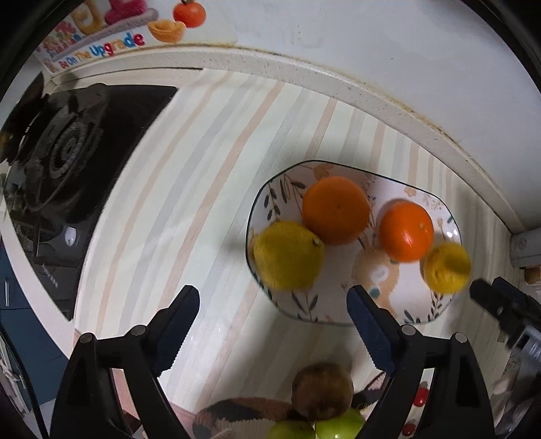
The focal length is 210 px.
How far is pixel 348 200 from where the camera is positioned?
163 millimetres

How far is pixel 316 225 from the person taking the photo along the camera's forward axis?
0.171 metres

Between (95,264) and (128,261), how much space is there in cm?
6.3

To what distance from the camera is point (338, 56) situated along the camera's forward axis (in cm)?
18.7

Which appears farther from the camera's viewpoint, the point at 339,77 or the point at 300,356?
the point at 339,77

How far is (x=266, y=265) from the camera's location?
154mm

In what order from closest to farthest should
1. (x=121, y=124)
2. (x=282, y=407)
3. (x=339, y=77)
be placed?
(x=282, y=407) < (x=339, y=77) < (x=121, y=124)

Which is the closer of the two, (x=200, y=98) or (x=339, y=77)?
(x=339, y=77)

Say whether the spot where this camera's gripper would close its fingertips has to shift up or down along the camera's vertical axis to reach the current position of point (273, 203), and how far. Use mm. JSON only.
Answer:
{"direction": "up", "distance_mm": 61}

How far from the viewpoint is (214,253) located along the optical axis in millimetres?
208

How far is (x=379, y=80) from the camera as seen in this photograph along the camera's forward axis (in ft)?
0.636

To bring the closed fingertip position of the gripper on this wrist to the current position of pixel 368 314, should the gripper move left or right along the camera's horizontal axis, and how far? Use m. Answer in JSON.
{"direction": "right", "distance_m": 0.044}

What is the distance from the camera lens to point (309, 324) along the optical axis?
7.83 inches

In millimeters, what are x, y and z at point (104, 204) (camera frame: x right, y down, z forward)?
(-227, -34, 212)

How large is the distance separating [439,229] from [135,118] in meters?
0.467

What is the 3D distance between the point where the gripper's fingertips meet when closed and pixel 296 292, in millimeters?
71

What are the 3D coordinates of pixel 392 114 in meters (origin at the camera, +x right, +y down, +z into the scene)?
(0.172, -0.165, 0.227)

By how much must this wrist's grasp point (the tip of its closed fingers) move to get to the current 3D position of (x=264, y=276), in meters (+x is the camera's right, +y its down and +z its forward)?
(-0.006, 0.002, 0.029)

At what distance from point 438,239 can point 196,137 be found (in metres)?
0.341

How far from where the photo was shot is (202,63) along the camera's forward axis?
0.249 metres

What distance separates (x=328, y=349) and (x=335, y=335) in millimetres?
17

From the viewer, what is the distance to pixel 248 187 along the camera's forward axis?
0.222 m

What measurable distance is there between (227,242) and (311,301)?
103 millimetres

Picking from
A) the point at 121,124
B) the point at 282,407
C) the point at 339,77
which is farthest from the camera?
the point at 121,124

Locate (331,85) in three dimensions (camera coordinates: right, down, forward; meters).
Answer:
(0.083, -0.201, 0.230)

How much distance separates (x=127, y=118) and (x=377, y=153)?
0.379 m
